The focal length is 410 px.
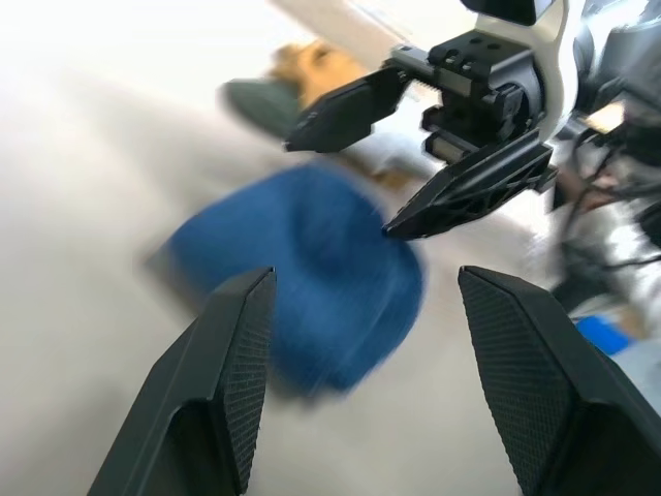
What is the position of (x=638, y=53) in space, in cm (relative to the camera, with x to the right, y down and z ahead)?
(15.6, -10.0, 20.4)

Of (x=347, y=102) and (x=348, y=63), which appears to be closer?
(x=347, y=102)

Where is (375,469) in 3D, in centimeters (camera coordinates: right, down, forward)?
(1.5, 7.6, 13.9)

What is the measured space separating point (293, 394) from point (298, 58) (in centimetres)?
26.9

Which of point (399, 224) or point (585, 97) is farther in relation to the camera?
point (585, 97)

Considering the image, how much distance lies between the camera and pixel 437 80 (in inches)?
7.76

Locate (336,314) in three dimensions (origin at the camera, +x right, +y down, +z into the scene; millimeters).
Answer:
(1, 23, 147)

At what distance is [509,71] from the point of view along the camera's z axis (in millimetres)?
171

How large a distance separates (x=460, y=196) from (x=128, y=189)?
0.139m

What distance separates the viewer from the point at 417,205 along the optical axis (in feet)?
0.520

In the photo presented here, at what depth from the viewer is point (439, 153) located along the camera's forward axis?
219 millimetres

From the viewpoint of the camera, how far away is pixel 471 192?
158 mm

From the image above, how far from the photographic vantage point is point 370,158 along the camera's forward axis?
0.268 m

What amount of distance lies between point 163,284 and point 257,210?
0.149 feet

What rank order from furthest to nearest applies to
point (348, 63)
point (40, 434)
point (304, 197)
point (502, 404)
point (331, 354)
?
point (348, 63)
point (304, 197)
point (331, 354)
point (40, 434)
point (502, 404)

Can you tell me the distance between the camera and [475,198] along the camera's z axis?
162 millimetres

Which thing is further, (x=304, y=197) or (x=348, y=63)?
(x=348, y=63)

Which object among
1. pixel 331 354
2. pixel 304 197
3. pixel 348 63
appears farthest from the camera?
pixel 348 63

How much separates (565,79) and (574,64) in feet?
0.033

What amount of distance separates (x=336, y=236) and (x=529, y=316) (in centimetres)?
10.1

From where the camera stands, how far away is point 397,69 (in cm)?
21.3

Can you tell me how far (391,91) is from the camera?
0.218 metres

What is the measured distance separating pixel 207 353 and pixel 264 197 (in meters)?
0.108
